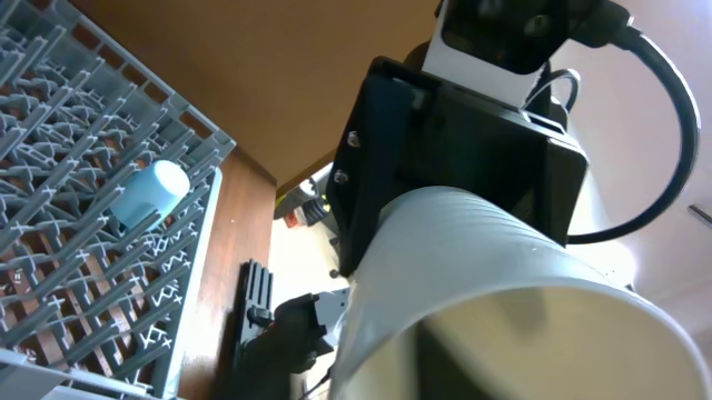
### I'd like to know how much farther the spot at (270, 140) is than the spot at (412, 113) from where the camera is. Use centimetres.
70.3 centimeters

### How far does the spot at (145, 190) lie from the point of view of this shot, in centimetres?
46.4 centimeters

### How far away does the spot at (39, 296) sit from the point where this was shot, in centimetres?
36.6 centimeters

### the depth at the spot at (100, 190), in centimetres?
48.6 centimeters

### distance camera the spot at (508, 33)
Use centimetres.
14.4 centimeters

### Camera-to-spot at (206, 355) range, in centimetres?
50.4 centimeters

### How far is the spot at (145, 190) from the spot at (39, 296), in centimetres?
15.7 centimeters

